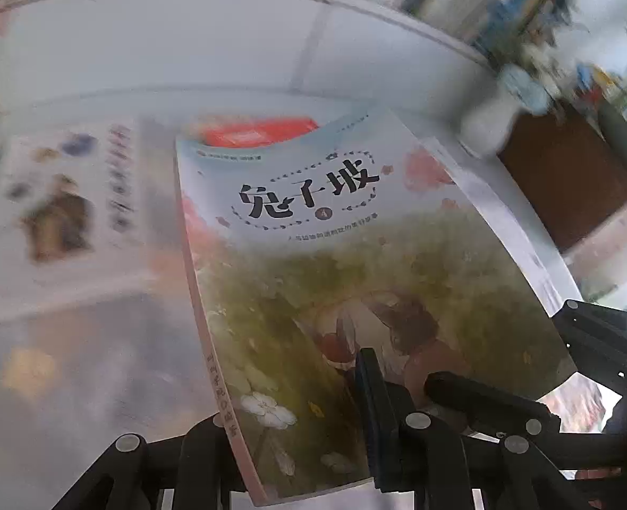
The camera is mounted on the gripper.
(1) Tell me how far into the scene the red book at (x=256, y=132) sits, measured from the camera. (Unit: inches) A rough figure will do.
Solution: 16
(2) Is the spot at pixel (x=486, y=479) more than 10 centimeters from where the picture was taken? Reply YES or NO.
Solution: NO.
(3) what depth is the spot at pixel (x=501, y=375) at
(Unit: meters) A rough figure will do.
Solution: 0.13
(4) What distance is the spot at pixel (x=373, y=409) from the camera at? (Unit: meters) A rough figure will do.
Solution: 0.09
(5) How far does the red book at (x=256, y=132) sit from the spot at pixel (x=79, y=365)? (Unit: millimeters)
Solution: 333
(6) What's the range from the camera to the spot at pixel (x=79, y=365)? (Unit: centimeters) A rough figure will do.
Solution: 19
